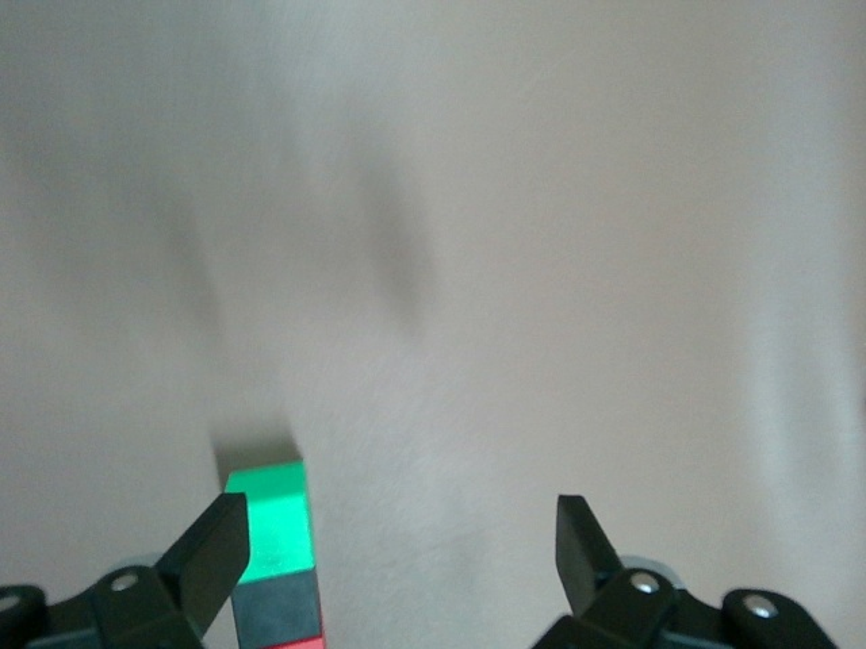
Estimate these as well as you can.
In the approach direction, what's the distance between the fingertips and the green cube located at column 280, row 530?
Looks like 6.1 cm.
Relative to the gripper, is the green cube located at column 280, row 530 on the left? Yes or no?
Yes.
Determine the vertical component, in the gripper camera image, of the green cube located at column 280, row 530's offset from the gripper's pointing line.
Just 3.1 cm down.
